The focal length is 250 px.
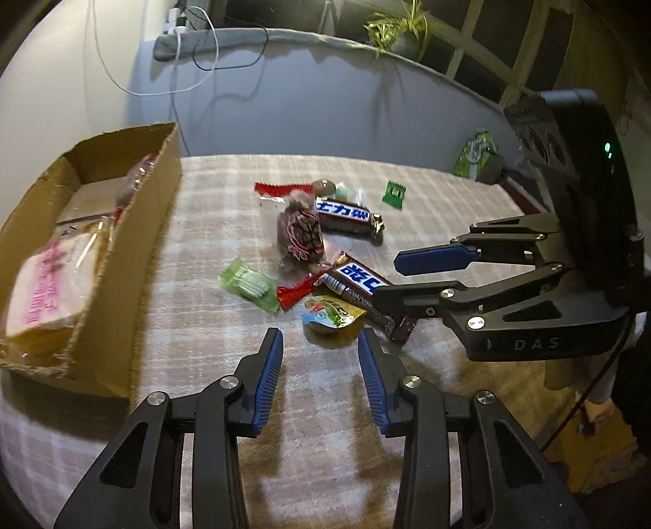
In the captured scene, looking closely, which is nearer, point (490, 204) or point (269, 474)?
point (269, 474)

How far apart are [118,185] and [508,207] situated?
2.111 feet

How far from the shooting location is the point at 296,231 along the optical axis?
16.6 cm

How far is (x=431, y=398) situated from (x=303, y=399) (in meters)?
0.09

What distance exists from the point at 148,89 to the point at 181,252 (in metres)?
0.62

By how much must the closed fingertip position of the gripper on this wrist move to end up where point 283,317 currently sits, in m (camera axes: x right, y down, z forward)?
(-0.024, -0.003, 0.033)

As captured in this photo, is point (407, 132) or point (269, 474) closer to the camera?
point (269, 474)

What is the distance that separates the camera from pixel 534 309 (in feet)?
0.23

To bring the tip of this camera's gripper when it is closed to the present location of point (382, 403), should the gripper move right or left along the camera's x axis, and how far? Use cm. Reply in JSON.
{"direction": "right", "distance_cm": 2.0}

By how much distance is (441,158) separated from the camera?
0.85 m

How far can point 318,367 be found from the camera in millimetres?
144

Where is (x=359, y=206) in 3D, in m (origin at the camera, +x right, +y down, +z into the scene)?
(0.036, -0.059, 0.228)

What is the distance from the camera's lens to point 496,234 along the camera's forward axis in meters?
0.13

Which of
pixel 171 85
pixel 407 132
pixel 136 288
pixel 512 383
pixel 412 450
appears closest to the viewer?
pixel 412 450

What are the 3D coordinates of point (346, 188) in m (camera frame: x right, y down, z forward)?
(0.029, -0.090, 0.264)

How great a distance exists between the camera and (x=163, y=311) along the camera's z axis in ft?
0.47

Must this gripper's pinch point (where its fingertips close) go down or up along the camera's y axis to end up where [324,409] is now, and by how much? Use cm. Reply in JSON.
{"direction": "down", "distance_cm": 4.6}

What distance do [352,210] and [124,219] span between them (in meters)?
0.18

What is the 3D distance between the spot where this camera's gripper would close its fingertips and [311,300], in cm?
3.9

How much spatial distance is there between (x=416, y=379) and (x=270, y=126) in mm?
731

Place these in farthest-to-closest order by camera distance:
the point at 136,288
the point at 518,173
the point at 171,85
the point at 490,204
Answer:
the point at 518,173 > the point at 171,85 > the point at 490,204 > the point at 136,288

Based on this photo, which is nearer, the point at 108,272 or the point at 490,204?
the point at 108,272

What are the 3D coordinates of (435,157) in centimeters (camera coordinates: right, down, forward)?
(45.2, -44.3, 84.1)

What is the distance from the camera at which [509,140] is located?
80.6cm

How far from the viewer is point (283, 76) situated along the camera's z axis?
51.3cm

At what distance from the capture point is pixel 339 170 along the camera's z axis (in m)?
0.30

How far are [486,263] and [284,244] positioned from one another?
23.9 centimetres
